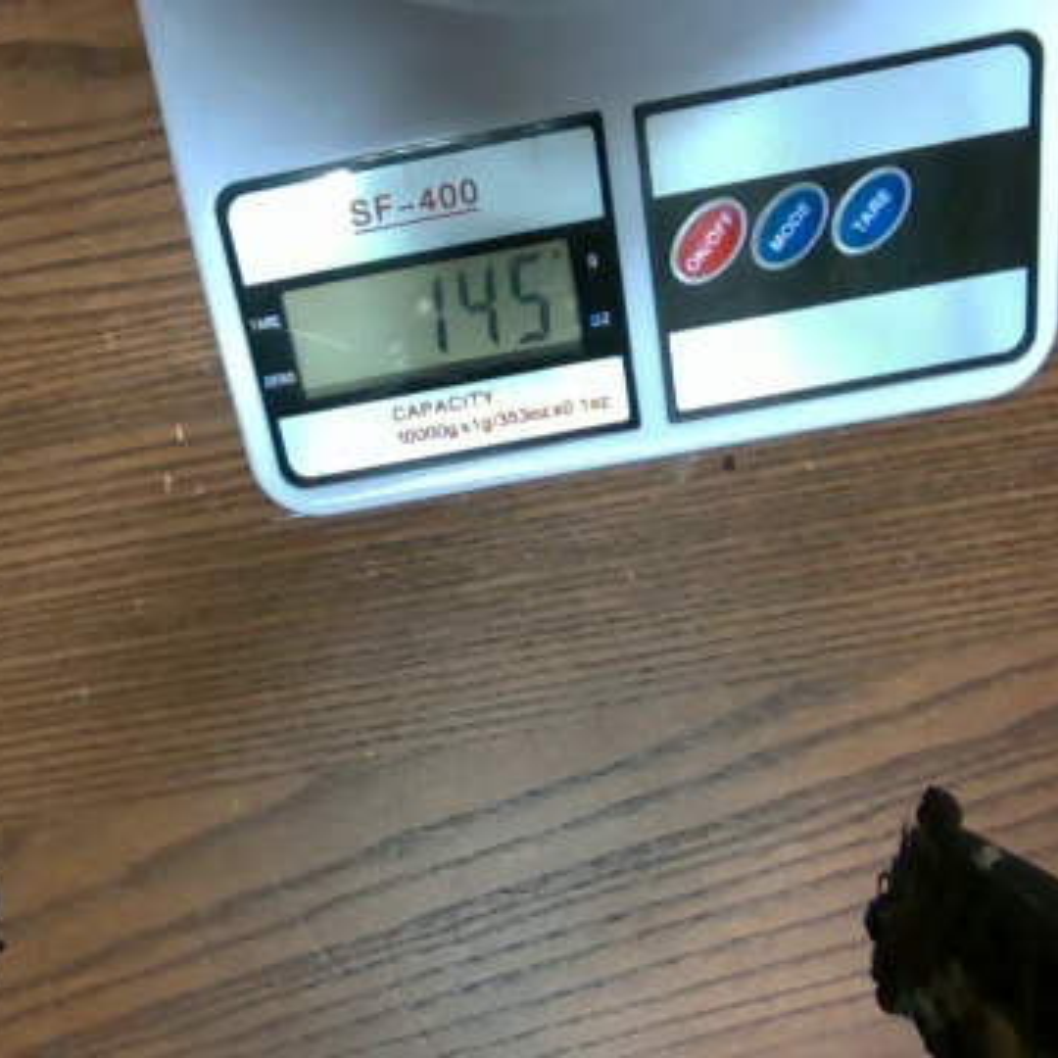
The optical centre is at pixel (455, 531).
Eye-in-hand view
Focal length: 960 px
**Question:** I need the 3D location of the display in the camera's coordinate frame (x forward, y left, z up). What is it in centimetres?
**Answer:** 17.3, 0.8, 3.8

